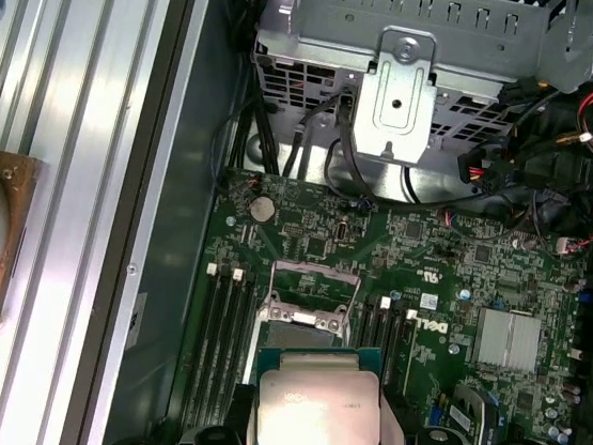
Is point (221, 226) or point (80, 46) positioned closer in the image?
point (221, 226)

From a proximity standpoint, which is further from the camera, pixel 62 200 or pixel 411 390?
pixel 62 200

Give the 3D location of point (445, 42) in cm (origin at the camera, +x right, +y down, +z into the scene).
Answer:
(9.6, -11.6, 27.2)

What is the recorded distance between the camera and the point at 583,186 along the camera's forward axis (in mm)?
276

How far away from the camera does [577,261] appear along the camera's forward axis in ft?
1.110

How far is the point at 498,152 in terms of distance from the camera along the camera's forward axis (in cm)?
30.9

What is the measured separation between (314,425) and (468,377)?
0.757 feet

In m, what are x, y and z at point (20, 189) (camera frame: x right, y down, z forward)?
(-0.236, -0.028, 0.357)

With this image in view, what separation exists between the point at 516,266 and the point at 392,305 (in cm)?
10.8

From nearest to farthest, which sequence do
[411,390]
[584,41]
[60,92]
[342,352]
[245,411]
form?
1. [245,411]
2. [342,352]
3. [584,41]
4. [411,390]
5. [60,92]

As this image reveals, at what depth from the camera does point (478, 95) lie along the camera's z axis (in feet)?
0.893

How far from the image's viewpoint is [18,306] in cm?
35.9

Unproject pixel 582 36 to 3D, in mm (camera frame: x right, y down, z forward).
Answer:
(156, -101, 228)

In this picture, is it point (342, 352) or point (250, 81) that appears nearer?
point (342, 352)

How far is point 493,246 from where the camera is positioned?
341 millimetres

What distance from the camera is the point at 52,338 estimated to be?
1.174 feet

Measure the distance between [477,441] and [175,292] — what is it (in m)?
0.217

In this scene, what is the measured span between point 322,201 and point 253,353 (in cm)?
13.2

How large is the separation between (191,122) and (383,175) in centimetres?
18.5

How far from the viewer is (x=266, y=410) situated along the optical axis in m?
0.146

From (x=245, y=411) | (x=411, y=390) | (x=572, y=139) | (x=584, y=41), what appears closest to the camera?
(x=245, y=411)

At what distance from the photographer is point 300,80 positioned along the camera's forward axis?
12.07 inches

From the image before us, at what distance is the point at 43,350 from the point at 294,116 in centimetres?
29.5
